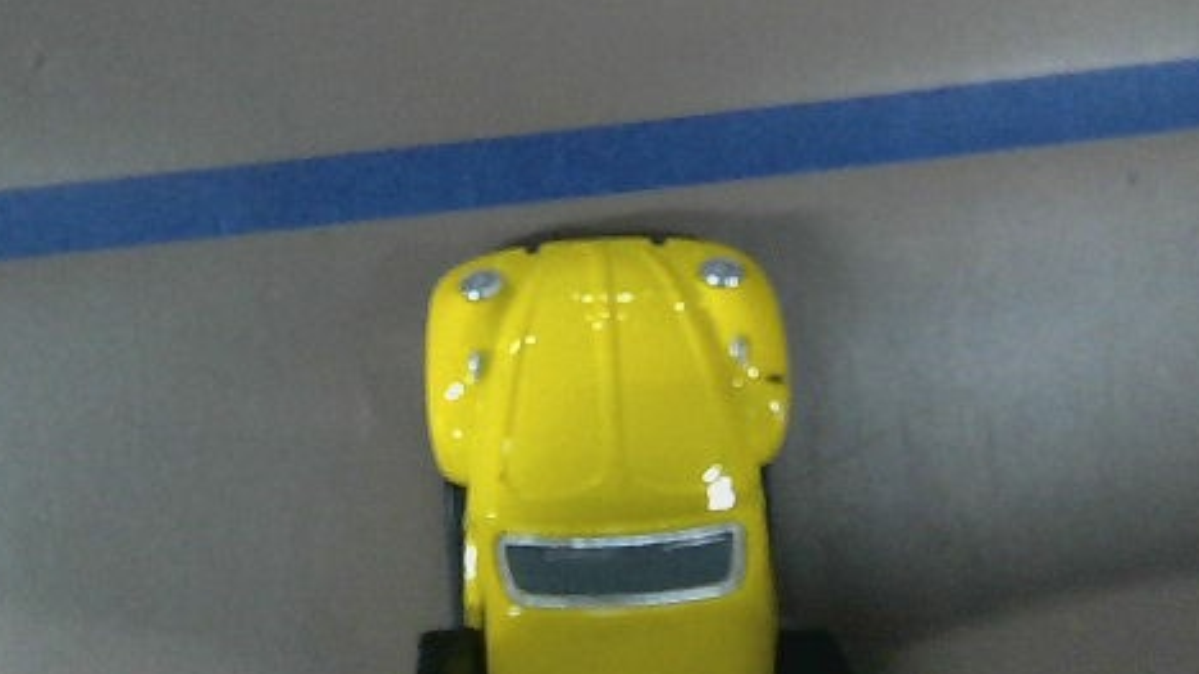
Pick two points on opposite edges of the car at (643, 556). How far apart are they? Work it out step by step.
Real size ≈ 3.8 cm
Endpoints: (462, 561), (772, 554)
Size in pixels = √((772 − 462)² + (561 − 554)²) = 310 px
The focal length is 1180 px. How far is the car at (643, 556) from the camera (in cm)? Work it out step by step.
Distance = focal length × real size ÷ size in pixels = 1180 × 3.8 ÷ 310 = 14.5 cm
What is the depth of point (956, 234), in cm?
17.7
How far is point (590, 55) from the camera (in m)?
0.175
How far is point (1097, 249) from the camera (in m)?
0.177
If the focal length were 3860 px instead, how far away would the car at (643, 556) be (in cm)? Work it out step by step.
Distance = focal length × real size ÷ size in pixels = 3860 × 3.8 ÷ 310 = 47.3 cm
